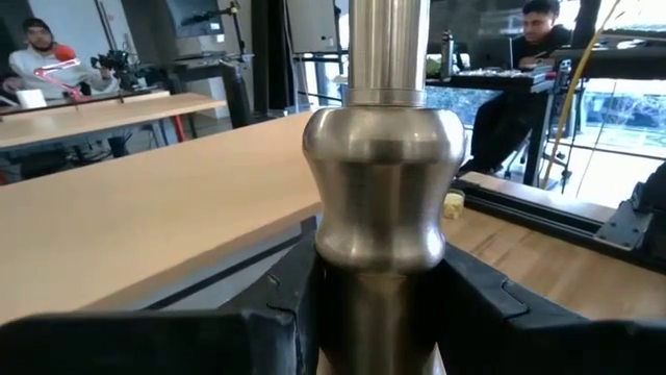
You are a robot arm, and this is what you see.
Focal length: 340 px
Tell me the distance between the camera and the stand stem at (387, 188). Use millimeters.
roughly 72mm
Point (453, 143): more than 50mm from the lens or not?
yes
Compute the depth of point (160, 233) in camera coordinates. Use millimeters.
roughly 596mm
What distance separates point (378, 198) from the camera? Use millimeters.
roughly 73mm
the depth at point (531, 215)? Use millimeters.
roughly 685mm
Find the depth of point (66, 305). Use millimeters.
roughly 453mm
Range to point (160, 305)? Use millimeters.
roughly 520mm
